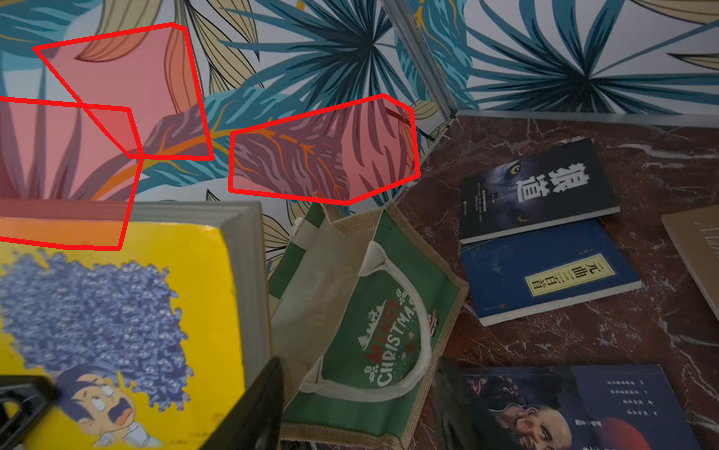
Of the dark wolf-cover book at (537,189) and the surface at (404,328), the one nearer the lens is the surface at (404,328).
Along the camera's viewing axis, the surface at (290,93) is 0.527 m out.
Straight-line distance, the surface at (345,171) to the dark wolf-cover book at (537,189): 0.394 m.
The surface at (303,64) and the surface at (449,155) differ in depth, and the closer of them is the surface at (303,64).
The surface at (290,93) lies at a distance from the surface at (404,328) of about 0.455 m.
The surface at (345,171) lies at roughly 0.649 m from the camera.
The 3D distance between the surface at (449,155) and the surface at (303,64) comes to 0.370 m.
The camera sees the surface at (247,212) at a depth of 0.125 m.
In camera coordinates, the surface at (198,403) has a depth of 0.143 m.
